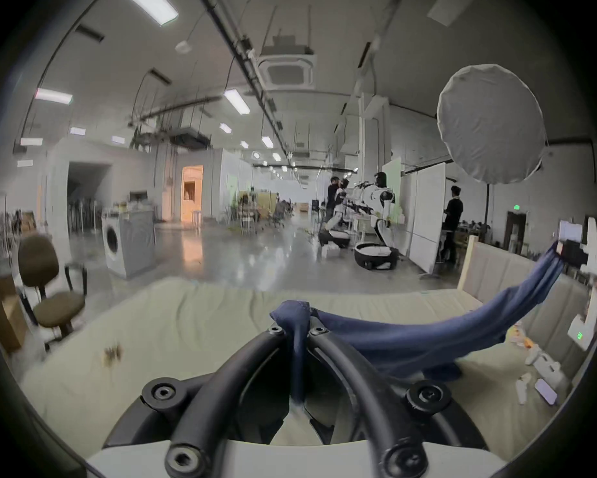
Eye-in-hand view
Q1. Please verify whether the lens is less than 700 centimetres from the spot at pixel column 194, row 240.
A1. Yes.

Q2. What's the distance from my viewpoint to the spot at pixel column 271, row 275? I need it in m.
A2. Approx. 2.483 metres.

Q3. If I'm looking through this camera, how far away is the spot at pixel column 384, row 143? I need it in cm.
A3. Approx. 536.9 centimetres.

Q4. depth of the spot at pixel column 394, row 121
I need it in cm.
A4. Approx. 567.3 centimetres.

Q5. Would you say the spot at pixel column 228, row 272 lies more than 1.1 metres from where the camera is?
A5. Yes.

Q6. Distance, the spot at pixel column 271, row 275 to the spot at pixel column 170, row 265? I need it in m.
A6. Approx. 1.601 metres.

